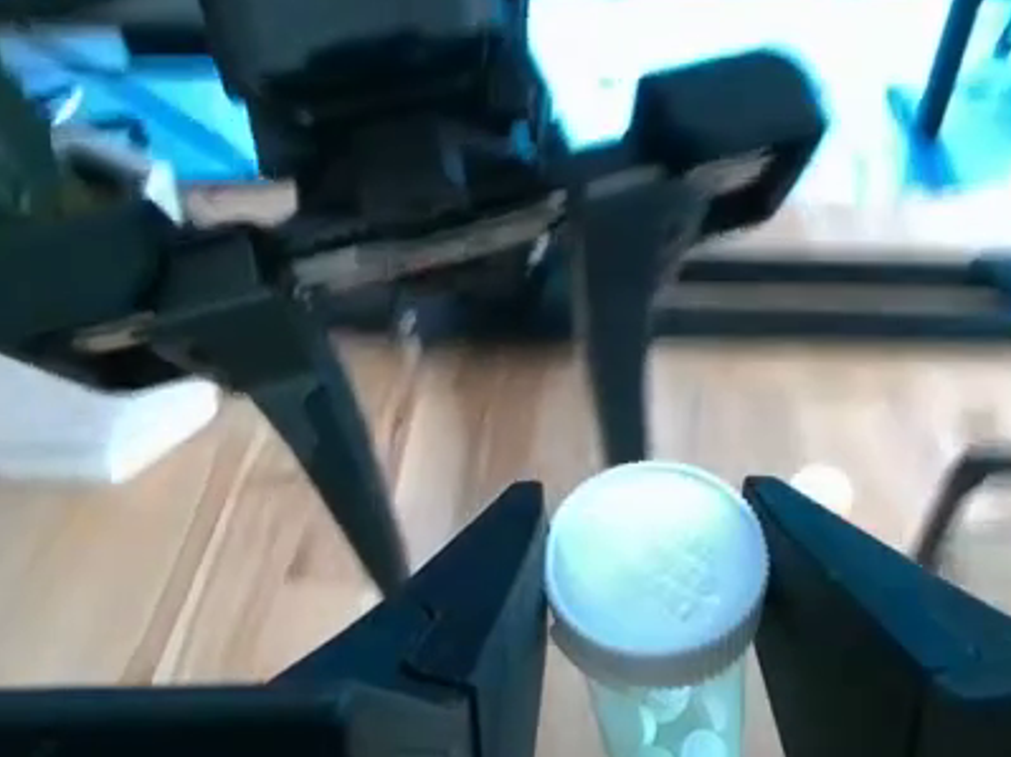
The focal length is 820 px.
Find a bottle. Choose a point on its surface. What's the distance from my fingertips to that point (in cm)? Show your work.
Where the fingertips would meet: pixel (654, 512), depth ~ 10.9 cm
Bottle: pixel (654, 611), depth ~ 8.7 cm
Forward = object depth - fingertip depth = 8.7 - 10.9 = -2.2 cm
Right of the fingertips ~ -0.2 cm
Down from the fingertips ~ 0.7 cm
Distance = sqrt(forward**2 + right**2 + down**2) = sqrt((-2.2)**2 + (-0.2)**2 + 0.7**2) = 2.3 cm
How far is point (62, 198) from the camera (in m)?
0.38
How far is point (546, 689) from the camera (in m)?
0.36
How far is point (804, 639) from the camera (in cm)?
8.0
